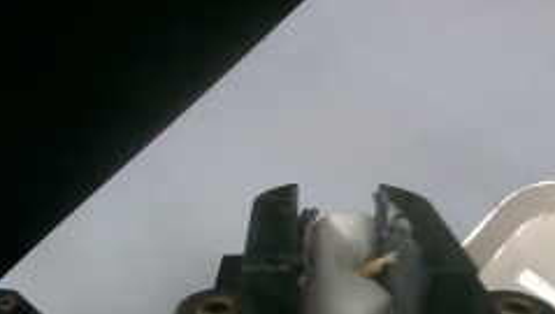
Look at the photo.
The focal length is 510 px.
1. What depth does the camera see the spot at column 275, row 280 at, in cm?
Roughly 7.5 centimeters from the viewpoint.
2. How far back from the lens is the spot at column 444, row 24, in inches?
Roughly 15.6 inches from the viewpoint.
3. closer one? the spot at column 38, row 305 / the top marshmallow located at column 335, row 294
The top marshmallow located at column 335, row 294 is closest.
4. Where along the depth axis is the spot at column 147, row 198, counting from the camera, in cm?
43.2 centimeters, roughly.
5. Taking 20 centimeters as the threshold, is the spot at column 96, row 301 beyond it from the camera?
Yes
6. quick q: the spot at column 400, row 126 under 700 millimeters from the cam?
Yes
